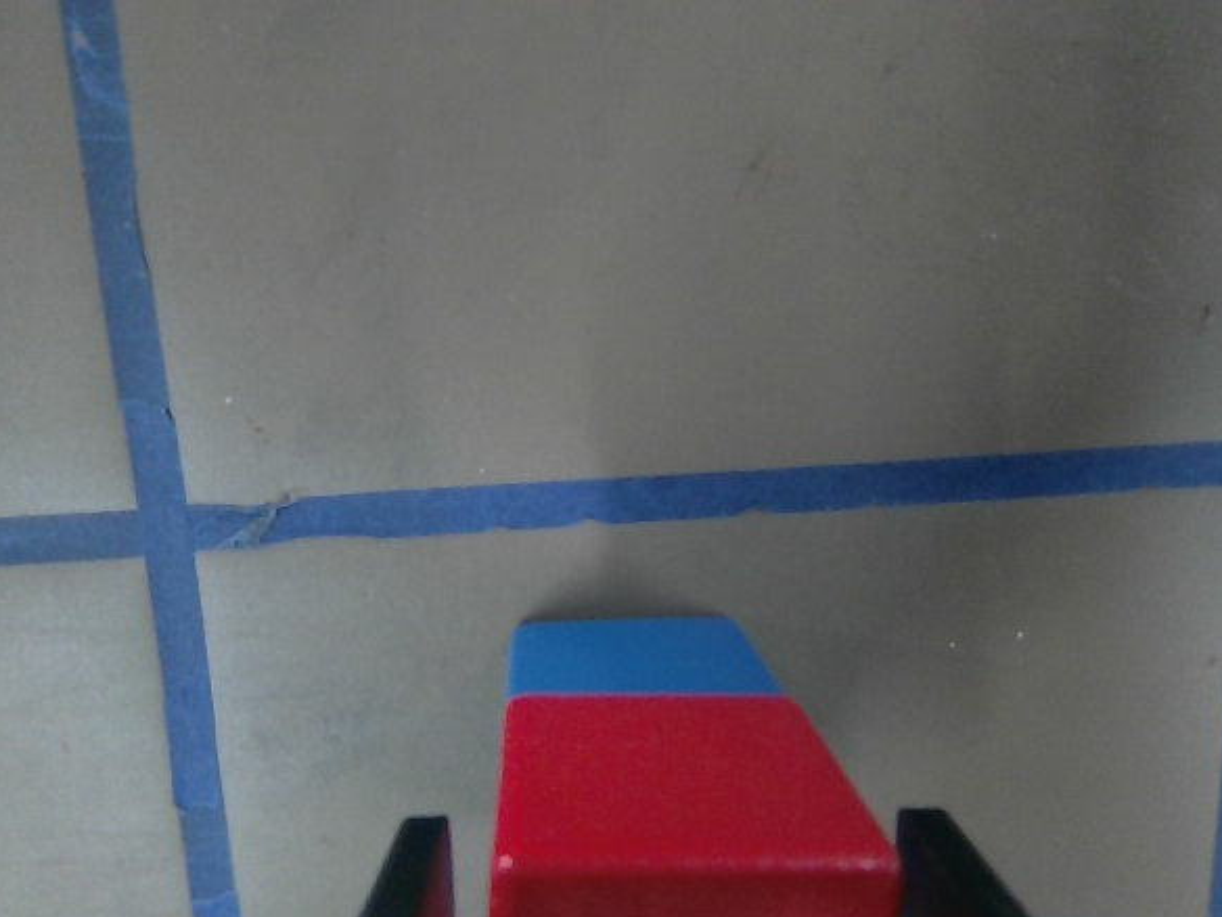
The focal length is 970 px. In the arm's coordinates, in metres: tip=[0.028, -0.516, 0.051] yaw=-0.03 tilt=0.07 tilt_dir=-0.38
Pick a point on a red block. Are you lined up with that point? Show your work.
Red block: at (689, 857)
Where the gripper would land: (670, 852)
Error right in the image ≈ -0.001 m
Error up in the image ≈ 0.015 m
Image right, in the arm's axes = (cos(yaw), sin(yaw)) = (cos(-0.03), sin(-0.03)) = (1.000, -0.030)
Image up, in the arm's axes = (-sin(yaw), cos(yaw)) = (0.030, 1.000)
Move = error right * image right + error up * image up = -0.001 * (1.000, -0.030) + 0.015 * (0.030, 1.000) = (-0.001, 0.015) m
New position = tip + move = (0.028, -0.516) + (-0.001, 0.015) = (0.027, -0.501) m
Length of the move = sqrt((-0.001)^2 + 0.015^2) = 0.015 m
Lined up (within 0.02 m)? 0.015 < 0.02, so yes
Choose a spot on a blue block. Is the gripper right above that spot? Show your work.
Blue block: at (651, 654)
Where the gripper would land: (670, 852)
Error right in the image ≈ 0.001 m
Error up in the image ≈ 0.023 m
Image right, in the arm's axes = (cos(yaw), sin(yaw)) = (cos(-0.03), sin(-0.03)) = (1.000, -0.030)
Image up, in the arm's axes = (-sin(yaw), cos(yaw)) = (0.030, 1.000)
Move = error right * image right + error up * image up = 0.001 * (1.000, -0.030) + 0.023 * (0.030, 1.000) = (0.002, 0.023) m
New position = tip + move = (0.028, -0.516) + (0.002, 0.023) = (0.030, -0.493) m
Length of the move = sqrt(0.002^2 + 0.023^2) = 0.023 m
Lined up (within 0.02 m)? 0.023 >= 0.02, so no
